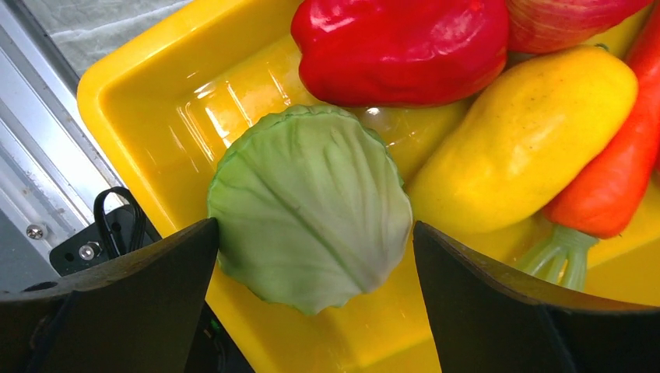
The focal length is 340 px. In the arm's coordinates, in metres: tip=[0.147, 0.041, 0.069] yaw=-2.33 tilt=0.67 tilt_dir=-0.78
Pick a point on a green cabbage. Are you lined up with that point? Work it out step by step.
Green cabbage: at (308, 201)
Going straight down, the gripper lands at: (315, 227)
Error right in the picture ≈ -0.003 m
Error up in the picture ≈ 0.015 m
Picture right, in the arm's axes = (cos(yaw), sin(yaw)) = (cos(-2.33), sin(-2.33)) = (-0.688, -0.725)
Picture up, in the arm's axes = (-sin(yaw), cos(yaw)) = (0.725, -0.688)
Move = error right × picture right + error up × picture up = -0.003 × (-0.688, -0.725) + 0.015 × (0.725, -0.688) = (0.013, -0.008) m
Target = tip + move = (0.147, 0.041) + (0.013, -0.008) = (0.160, 0.033) m
Length of the move = √(0.013² + (-0.008)²) = 0.015 m
Lined up (within 0.02 m)? 0.015 < 0.02, so yes
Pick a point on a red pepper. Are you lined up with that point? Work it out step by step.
Red pepper: at (397, 52)
Going straight down, the gripper lands at: (315, 227)
Error right in the picture ≈ 0.032 m
Error up in the picture ≈ 0.073 m
Picture right, in the arm's axes = (cos(yaw), sin(yaw)) = (cos(-2.33), sin(-2.33)) = (-0.688, -0.725)
Picture up, in the arm's axes = (-sin(yaw), cos(yaw)) = (0.725, -0.688)
Move = error right × picture right + error up × picture up = 0.032 × (-0.688, -0.725) + 0.073 × (0.725, -0.688) = (0.031, -0.073) m
Target = tip + move = (0.147, 0.041) + (0.031, -0.073) = (0.178, -0.032) m
Length of the move = √(0.031² + (-0.073)²) = 0.079 m
Lined up (within 0.02 m)? 0.079 ≥ 0.02, so no
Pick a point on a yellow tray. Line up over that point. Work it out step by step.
Yellow tray: at (175, 93)
Going straight down, the gripper lands at: (315, 227)
Error right in the picture ≈ -0.079 m
Error up in the picture ≈ 0.060 m
Picture right, in the arm's axes = (cos(yaw), sin(yaw)) = (cos(-2.33), sin(-2.33)) = (-0.688, -0.725)
Picture up, in the arm's axes = (-sin(yaw), cos(yaw)) = (0.725, -0.688)
Move = error right × picture right + error up × picture up = -0.079 × (-0.688, -0.725) + 0.060 × (0.725, -0.688) = (0.098, 0.016) m
Target = tip + move = (0.147, 0.041) + (0.098, 0.016) = (0.245, 0.057) m
Length of the move = √(0.098² + 0.016²) = 0.099 m
Lined up before the move (within 0.02 m)? 0.099 ≥ 0.02, so no
